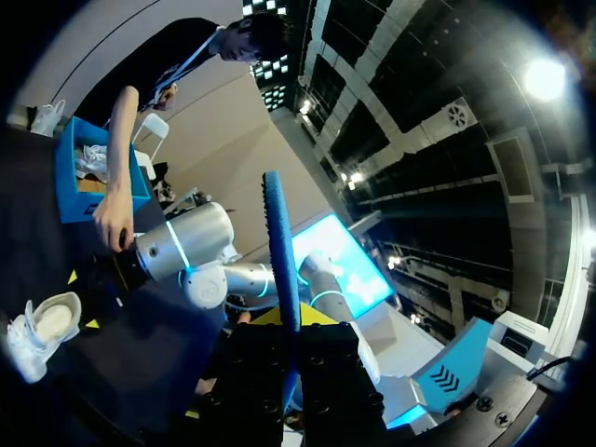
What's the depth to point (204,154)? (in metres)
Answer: 2.34 m
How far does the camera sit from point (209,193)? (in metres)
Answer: 2.36 m
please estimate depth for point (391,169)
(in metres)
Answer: 5.70 m
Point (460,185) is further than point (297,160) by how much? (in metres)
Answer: 1.20 m
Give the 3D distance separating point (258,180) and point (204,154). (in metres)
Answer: 0.88 m
